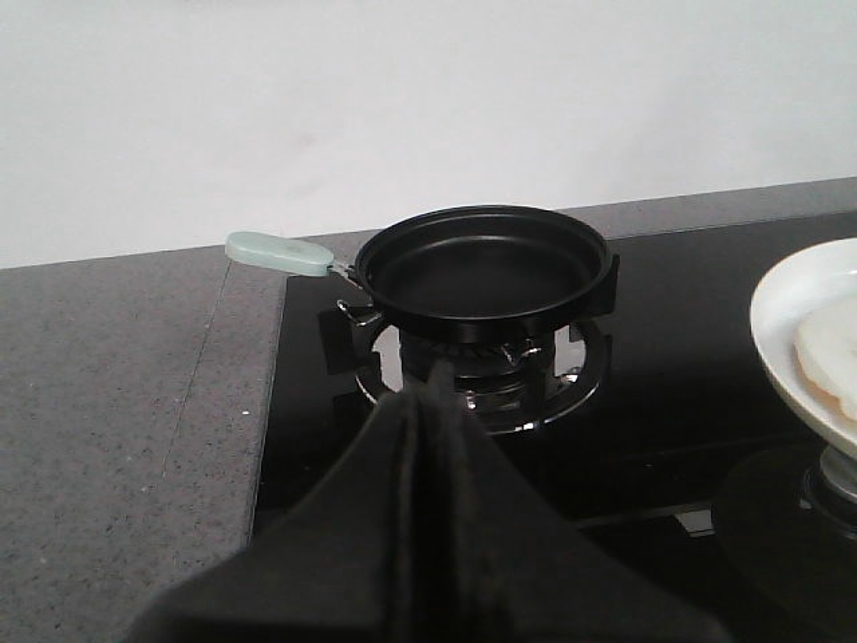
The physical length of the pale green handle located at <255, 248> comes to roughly 62mm.
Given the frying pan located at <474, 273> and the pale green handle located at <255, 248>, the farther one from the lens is the frying pan.
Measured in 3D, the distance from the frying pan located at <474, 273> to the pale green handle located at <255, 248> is 155mm.
